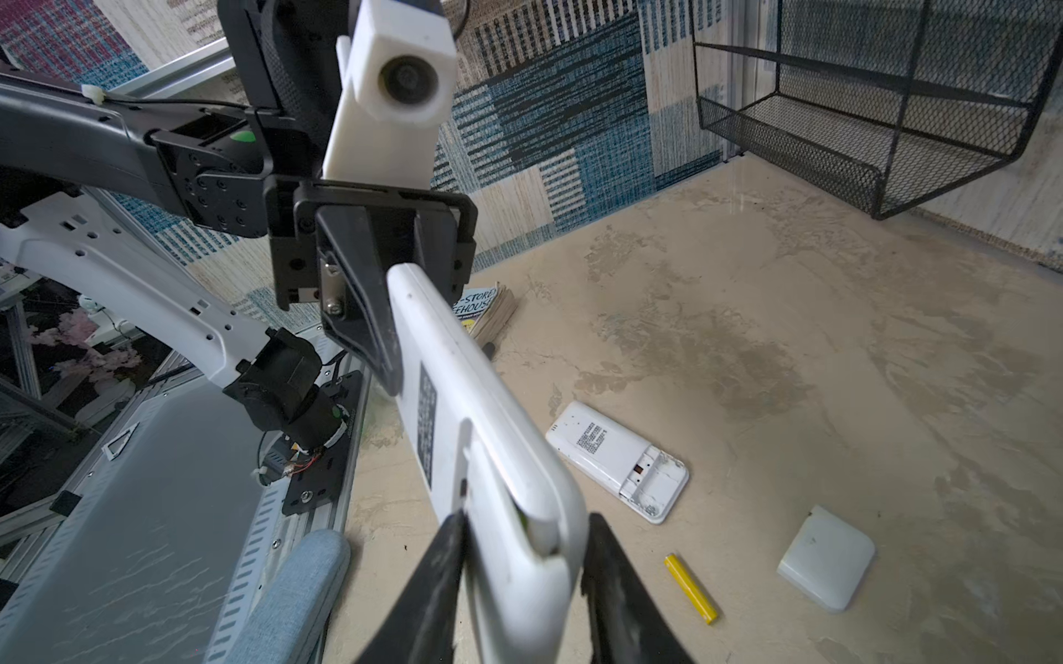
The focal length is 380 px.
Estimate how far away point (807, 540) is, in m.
0.255
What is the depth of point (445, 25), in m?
0.135
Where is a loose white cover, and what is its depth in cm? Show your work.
Position in the image: (825, 566)
Edges: (806, 594), (850, 524)
Apparent span = sqrt((850 - 806)^2 + (594 - 524)^2) = 83 px
Physical span ≈ 5.4 cm
Depth = focal length * physical span / apparent span = 380 * 5.4 / 83 = 24.7 cm
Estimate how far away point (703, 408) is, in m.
0.359
